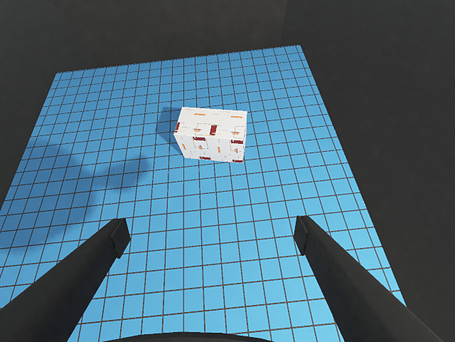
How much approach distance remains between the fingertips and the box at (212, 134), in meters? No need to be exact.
Around 0.25 meters forward.
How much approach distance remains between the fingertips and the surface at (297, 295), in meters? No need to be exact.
Around 0.11 meters forward.
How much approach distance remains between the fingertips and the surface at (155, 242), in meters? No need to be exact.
Around 0.18 meters forward.
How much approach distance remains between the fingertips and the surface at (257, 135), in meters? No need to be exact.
Around 0.34 meters forward.
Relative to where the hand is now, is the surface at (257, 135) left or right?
It's right for the surface at (257, 135).
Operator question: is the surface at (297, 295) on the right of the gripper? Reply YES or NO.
YES
